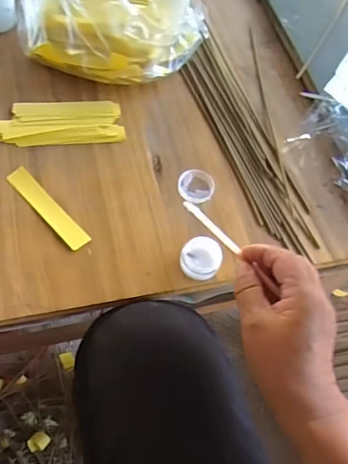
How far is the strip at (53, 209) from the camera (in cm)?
44.6
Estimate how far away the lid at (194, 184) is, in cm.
46.8
